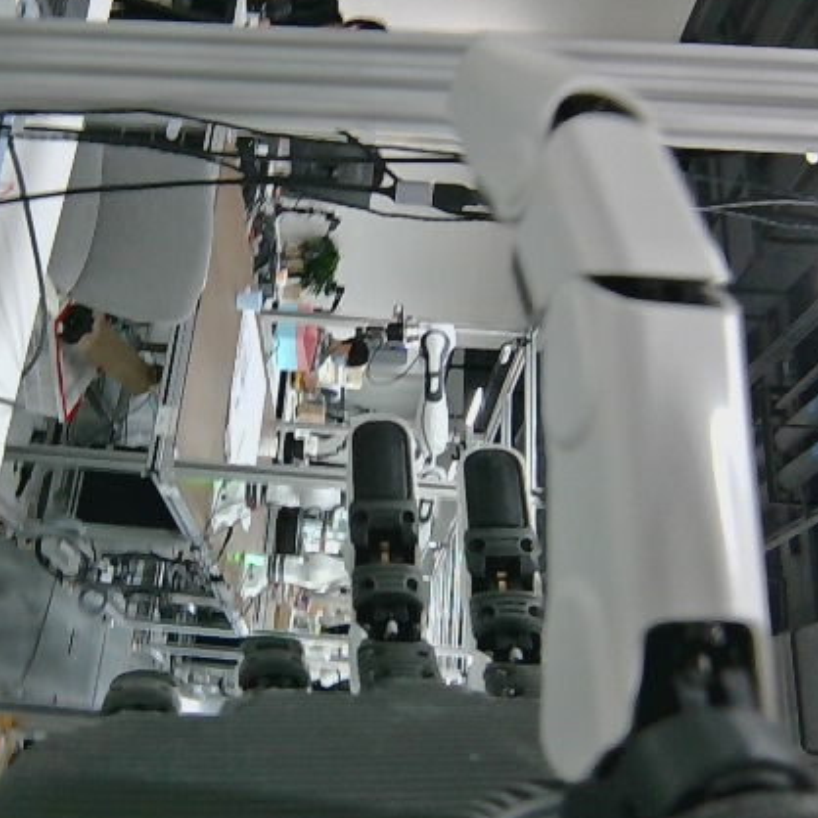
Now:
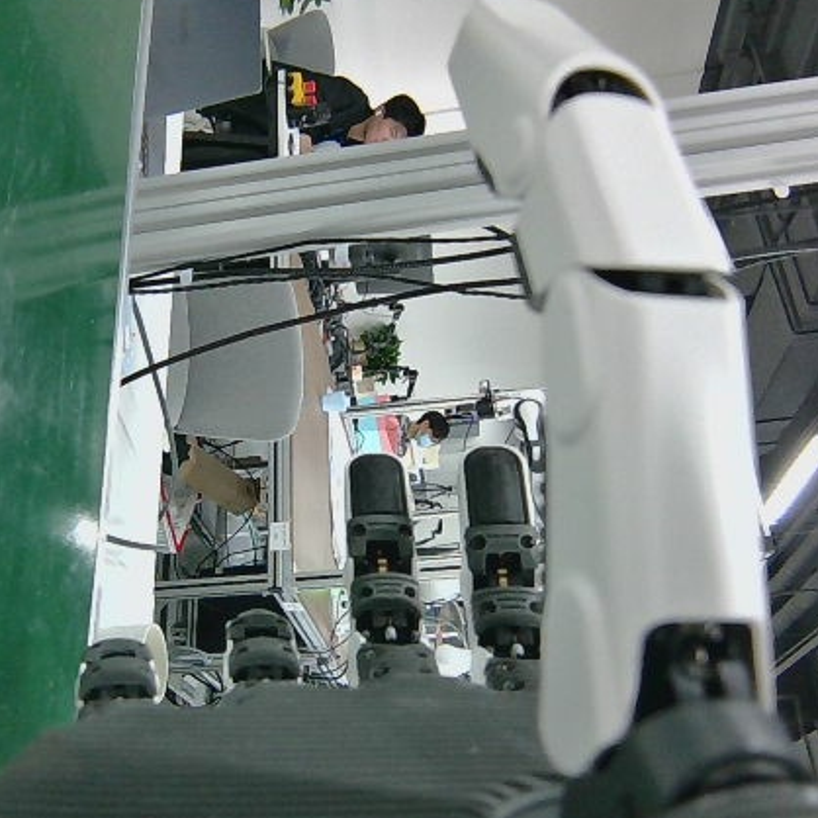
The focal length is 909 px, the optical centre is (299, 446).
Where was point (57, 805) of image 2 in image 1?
on the gripper
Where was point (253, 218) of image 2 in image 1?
[96, 72]
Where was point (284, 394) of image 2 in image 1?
[186, 279]
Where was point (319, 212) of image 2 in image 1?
[161, 79]
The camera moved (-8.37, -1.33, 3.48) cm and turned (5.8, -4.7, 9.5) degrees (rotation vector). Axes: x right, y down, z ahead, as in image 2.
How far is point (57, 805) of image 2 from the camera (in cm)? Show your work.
Match in image 1: it moves with the camera, so can't triangulate
Estimated depth ~ 10.0 cm
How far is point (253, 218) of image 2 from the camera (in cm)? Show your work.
Match in image 1: (96, 72)
Lens distortion: small
Without the rotation = (96, 72) rotated by (-5.8, 4.7, -9.5) degrees = (130, 211)
Disparity in x = 130 - 253 = -123 px
Pixels from centre = 130 - 299 = -169 px
Depth = (focal length * move right - pixels from centre * move ahead) / disparity = (909 * (-8.37) - (-169) * 3.48) / (-123) = (-7608.33 - (-588.12)) / (-123) = -7020.21 / (-123) = 57.1 cm
